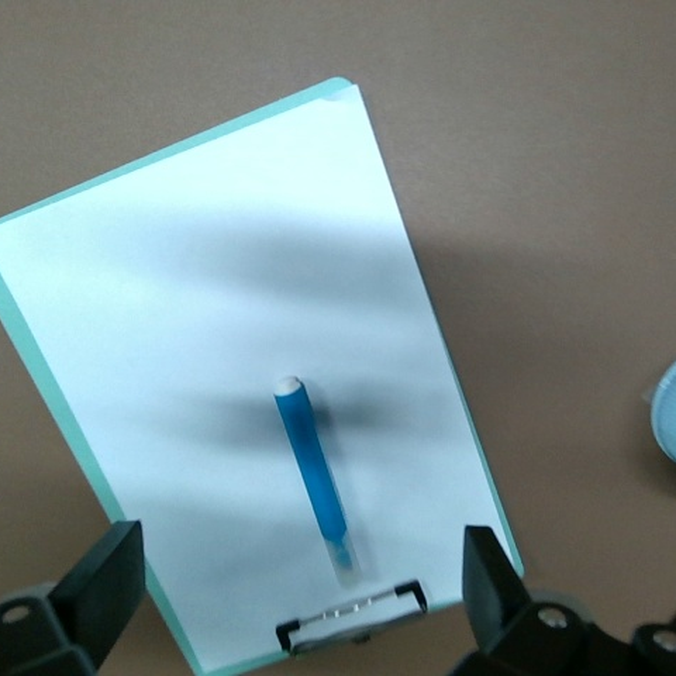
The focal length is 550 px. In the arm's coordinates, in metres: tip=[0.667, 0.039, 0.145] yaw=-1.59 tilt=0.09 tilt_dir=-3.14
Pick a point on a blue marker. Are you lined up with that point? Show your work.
Blue marker: pixel (292, 400)
Where the gripper would land: (321, 393)
Error right in the picture ≈ -0.015 m
Error up in the picture ≈ 0.000 m
Picture right, in the arm's axes = (cos(yaw), sin(yaw)) = (cos(-1.59), sin(-1.59)) = (-0.019, -1.000)
Picture up, in the arm's axes = (-sin(yaw), cos(yaw)) = (1.000, -0.019)
Move = error right × picture right + error up × picture up = -0.015 × (-0.019, -1.000) + 0.000 × (1.000, -0.019) = (0.000, 0.015) m
Goal = tip + move = (0.667, 0.039) + (0.000, 0.015) = (0.667, 0.054) m
Length of the move = √(0.000² + 0.015²) = 0.015 m
Lined up (within 0.02 m)? 0.015 < 0.02, so yes
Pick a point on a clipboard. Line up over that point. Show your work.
Clipboard: pixel (242, 259)
Where the gripper would land: (321, 393)
Error right in the picture ≈ -0.040 m
Error up in the picture ≈ 0.075 m
Picture right, in the arm's axes = (cos(yaw), sin(yaw)) = (cos(-1.59), sin(-1.59)) = (-0.019, -1.000)
Picture up, in the arm's axes = (-sin(yaw), cos(yaw)) = (1.000, -0.019)
Move = error right × picture right + error up × picture up = -0.040 × (-0.019, -1.000) + 0.075 × (1.000, -0.019) = (0.076, 0.039) m
Goal = tip + move = (0.667, 0.039) + (0.076, 0.039) = (0.743, 0.078) m
Length of the move = √(0.076² + 0.039²) = 0.085 m
Lined up before moving (within 0.02 m)? 0.085 ≥ 0.02, so no
